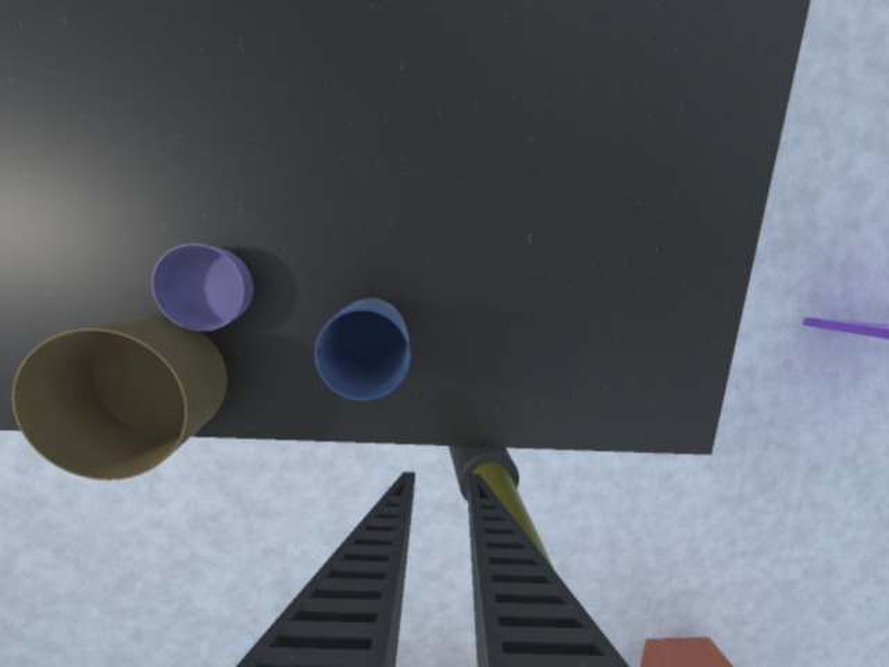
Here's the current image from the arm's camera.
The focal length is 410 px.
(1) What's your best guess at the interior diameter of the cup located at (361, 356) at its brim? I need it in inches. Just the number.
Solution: 3.6
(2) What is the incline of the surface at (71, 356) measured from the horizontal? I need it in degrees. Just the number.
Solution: 89
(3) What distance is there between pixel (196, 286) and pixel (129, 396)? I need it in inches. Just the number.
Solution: 6.8
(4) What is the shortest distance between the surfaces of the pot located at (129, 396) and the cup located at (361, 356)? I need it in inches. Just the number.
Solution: 5.9
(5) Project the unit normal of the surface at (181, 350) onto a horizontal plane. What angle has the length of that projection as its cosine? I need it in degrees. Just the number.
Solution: 1
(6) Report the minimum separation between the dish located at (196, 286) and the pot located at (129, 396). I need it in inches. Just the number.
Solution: 0.3
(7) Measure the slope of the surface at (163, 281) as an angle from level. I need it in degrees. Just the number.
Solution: 85
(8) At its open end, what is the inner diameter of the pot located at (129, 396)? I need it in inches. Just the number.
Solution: 6.4
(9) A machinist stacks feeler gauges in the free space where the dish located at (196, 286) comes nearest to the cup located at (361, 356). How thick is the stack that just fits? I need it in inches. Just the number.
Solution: 4.3
